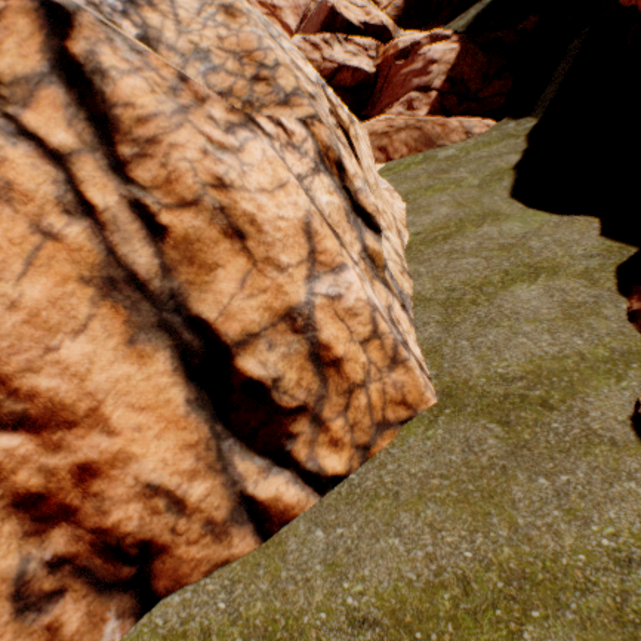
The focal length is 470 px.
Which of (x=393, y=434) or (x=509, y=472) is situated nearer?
(x=509, y=472)

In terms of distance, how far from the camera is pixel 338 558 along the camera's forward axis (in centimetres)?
588

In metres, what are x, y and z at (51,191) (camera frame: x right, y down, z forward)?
(-3.17, -1.52, 5.75)

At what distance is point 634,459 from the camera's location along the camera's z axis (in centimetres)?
595

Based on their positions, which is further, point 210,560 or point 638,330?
point 638,330

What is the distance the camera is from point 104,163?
6.17 m

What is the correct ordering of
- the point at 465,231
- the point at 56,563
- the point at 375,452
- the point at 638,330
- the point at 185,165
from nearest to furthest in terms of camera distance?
the point at 56,563 < the point at 185,165 < the point at 375,452 < the point at 638,330 < the point at 465,231

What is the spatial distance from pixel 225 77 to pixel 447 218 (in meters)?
6.97

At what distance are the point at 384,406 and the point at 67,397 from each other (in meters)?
4.31

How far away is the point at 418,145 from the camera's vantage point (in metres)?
18.6

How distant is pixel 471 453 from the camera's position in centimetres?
667

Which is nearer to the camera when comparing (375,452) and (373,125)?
(375,452)

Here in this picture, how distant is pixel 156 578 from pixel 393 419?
3.84 meters

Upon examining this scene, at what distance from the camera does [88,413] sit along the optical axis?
5591 mm

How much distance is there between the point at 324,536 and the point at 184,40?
8.56m

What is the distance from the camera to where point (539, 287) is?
9472 millimetres

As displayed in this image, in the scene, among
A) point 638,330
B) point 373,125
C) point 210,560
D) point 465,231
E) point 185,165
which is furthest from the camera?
point 373,125

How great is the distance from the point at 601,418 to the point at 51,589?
7.22 m

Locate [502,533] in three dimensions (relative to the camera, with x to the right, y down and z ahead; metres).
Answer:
(2.22, 2.59, 5.64)

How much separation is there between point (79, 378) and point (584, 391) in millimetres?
6945

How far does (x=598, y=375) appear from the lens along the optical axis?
7.22 metres

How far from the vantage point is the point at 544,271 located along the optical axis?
9.90m

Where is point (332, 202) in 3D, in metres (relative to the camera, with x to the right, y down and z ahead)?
(0.23, -2.09, 8.41)
